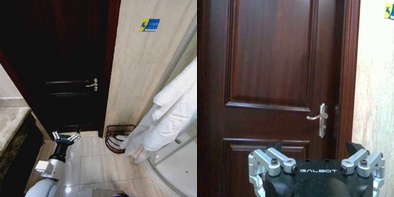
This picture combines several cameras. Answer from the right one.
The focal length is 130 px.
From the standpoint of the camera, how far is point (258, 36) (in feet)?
2.314

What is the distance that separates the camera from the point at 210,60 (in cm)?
68.3

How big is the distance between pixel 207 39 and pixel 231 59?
0.416 feet

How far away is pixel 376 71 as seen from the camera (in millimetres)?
673

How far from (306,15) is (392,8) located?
46.5 cm

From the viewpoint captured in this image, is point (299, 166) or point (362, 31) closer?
point (299, 166)

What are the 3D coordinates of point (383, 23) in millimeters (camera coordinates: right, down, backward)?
(474, -304, -673)

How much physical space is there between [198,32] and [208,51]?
0.226ft

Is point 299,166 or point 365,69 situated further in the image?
point 365,69

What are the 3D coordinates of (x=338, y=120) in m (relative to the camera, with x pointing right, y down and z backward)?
(0.221, 0.084, -0.656)

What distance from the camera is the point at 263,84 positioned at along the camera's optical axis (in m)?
0.713

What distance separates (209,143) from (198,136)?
0.053 meters

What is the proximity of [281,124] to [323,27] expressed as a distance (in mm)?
465

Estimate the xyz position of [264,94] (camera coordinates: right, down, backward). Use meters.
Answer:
(-0.158, -0.015, -0.714)

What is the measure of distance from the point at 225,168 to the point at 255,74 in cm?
38.8

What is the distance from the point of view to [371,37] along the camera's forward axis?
668 mm

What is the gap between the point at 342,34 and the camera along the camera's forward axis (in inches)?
26.32

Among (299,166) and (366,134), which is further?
(366,134)

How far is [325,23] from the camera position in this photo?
73.8cm

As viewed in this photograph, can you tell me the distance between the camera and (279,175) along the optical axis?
14.0cm

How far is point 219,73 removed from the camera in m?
0.689
